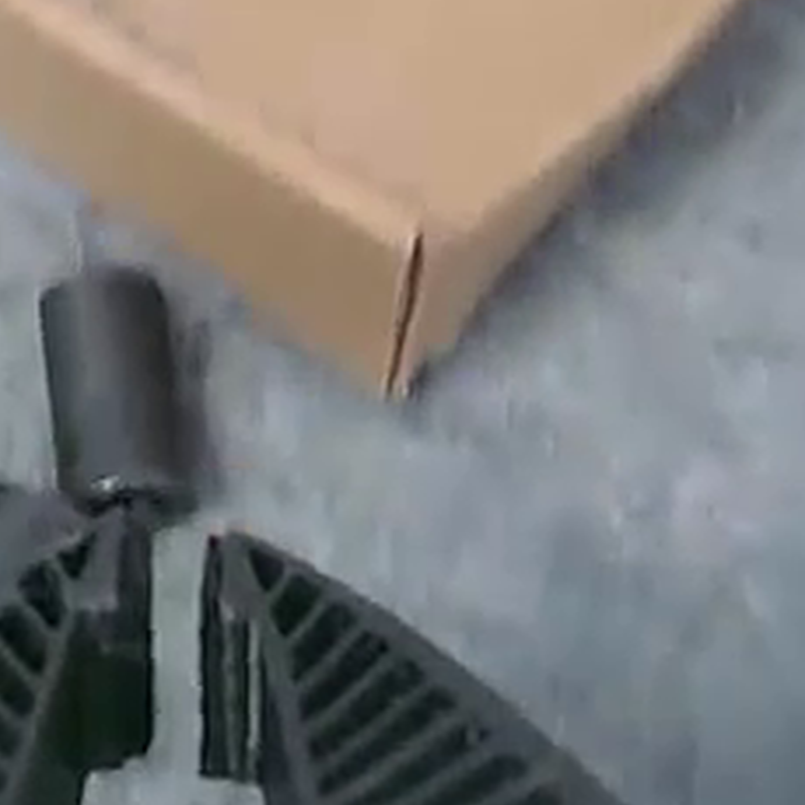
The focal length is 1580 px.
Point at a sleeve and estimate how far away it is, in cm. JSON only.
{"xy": [113, 390], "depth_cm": 21.8}
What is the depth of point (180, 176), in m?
0.23
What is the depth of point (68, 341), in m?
0.22
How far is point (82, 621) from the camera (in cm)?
11.5
